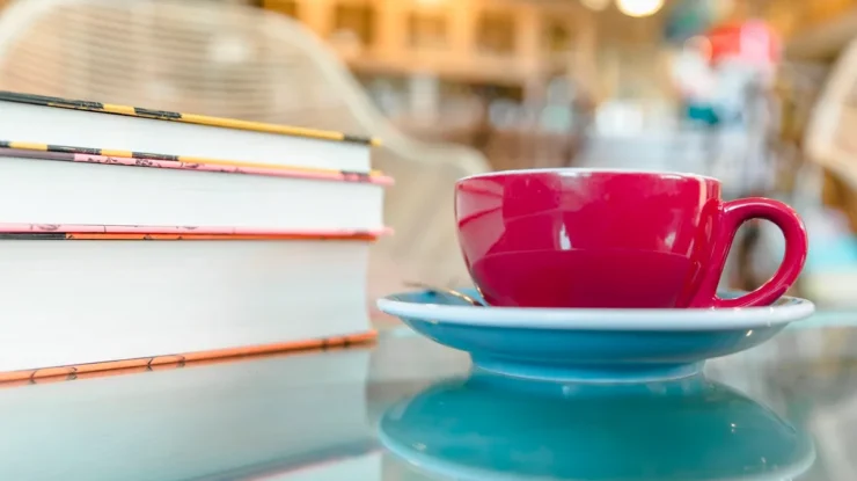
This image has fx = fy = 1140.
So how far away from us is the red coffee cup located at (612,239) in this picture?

Its depth is about 423 millimeters.

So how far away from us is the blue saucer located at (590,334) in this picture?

Its depth is about 372 millimeters.

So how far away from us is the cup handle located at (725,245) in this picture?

Its depth is about 447 millimeters.

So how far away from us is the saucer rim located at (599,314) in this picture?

Its depth is about 367 millimeters.

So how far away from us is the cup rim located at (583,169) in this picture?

Its depth is about 420 millimeters.

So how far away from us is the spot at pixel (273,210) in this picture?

Its depth is about 480 millimeters.

